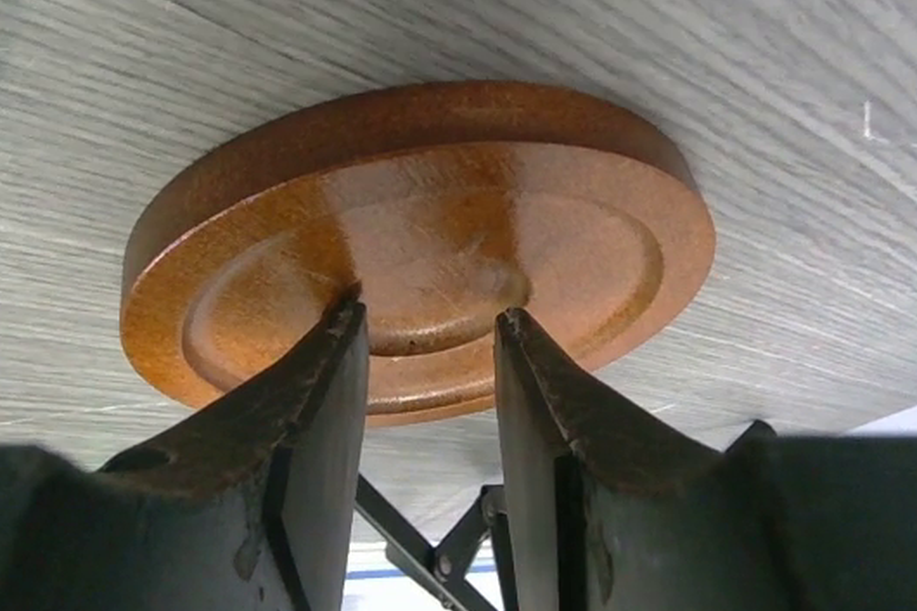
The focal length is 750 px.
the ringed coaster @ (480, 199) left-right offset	Right: 0.3 inches.
